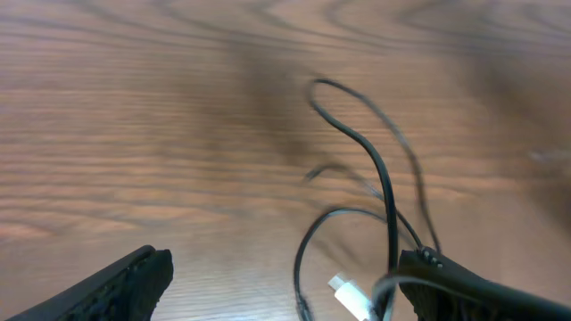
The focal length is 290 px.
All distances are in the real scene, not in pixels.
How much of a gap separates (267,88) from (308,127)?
6.4cm

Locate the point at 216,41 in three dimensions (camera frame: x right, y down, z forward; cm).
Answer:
(-8.1, -13.6, 32.9)

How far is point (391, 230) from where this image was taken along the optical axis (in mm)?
317

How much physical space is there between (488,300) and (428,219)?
29.5 cm

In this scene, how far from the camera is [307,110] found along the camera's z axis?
0.331 metres

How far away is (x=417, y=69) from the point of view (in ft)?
1.232

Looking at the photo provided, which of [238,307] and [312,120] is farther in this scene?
[312,120]

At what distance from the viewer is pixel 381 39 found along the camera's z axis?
0.376 m

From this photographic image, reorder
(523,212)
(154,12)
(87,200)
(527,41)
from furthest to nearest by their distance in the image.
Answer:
1. (527,41)
2. (523,212)
3. (154,12)
4. (87,200)

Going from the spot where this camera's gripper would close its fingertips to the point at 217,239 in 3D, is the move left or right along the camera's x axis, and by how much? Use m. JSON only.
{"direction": "left", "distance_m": 0.067}

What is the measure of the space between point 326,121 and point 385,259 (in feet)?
0.538

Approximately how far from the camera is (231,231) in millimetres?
285

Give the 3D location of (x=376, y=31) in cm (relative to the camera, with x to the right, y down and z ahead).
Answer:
(11.7, -16.9, 37.7)

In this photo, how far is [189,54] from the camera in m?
0.319

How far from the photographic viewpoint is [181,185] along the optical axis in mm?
286

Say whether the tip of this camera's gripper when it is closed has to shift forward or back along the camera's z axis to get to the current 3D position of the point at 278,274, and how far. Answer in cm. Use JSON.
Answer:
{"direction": "forward", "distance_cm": 18.9}

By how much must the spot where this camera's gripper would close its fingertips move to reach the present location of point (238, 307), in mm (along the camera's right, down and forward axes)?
(-45, 103, 175)

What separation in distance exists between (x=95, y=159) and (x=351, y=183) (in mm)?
259

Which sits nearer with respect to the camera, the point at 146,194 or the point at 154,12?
the point at 146,194

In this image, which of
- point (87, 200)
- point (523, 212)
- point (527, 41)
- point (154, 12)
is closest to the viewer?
point (87, 200)

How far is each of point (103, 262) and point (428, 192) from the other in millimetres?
343

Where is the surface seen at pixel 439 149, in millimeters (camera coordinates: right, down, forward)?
(186, -14, 354)

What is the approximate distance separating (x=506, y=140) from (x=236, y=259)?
371 millimetres

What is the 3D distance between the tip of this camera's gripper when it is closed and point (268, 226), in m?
0.201

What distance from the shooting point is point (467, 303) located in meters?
0.064

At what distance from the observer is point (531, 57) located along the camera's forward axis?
42.2 cm

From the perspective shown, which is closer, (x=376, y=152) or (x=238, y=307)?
(x=238, y=307)
